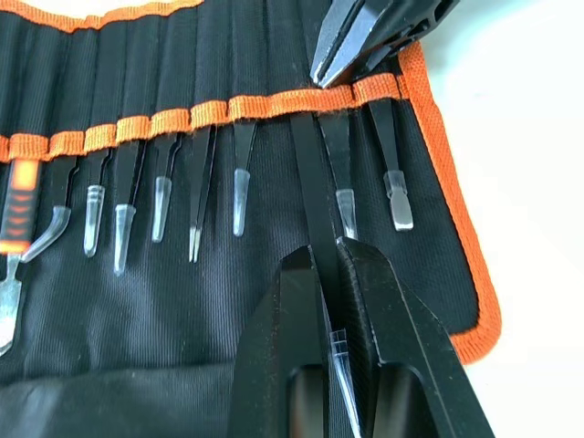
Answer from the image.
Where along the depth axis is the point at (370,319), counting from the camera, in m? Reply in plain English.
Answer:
The depth of the point at (370,319) is 0.065 m.
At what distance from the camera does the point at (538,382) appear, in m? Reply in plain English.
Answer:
From where the picture was taken, the point at (538,382) is about 0.098 m away.
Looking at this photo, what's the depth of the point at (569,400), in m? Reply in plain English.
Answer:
The distance between the lens and the point at (569,400) is 0.096 m.
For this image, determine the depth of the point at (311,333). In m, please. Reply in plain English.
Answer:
The depth at the point at (311,333) is 0.063 m.
